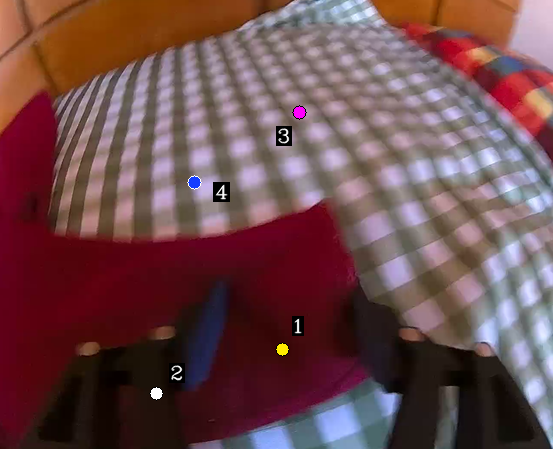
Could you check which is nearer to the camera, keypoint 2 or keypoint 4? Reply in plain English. Of keypoint 2 and keypoint 4, the one in front from the camera's view is keypoint 2.
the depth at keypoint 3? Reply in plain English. Keypoint 3 has a depth from the camera of 9.3 inches.
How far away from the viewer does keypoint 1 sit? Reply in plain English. Keypoint 1 lies at roughly 4.7 inches from the camera.
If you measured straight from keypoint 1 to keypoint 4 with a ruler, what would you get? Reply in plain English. Keypoint 1 and keypoint 4 are 5.5 inches apart.
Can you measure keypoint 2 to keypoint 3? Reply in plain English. The 3D distance between keypoint 2 and keypoint 3 comes to 9.6 inches.
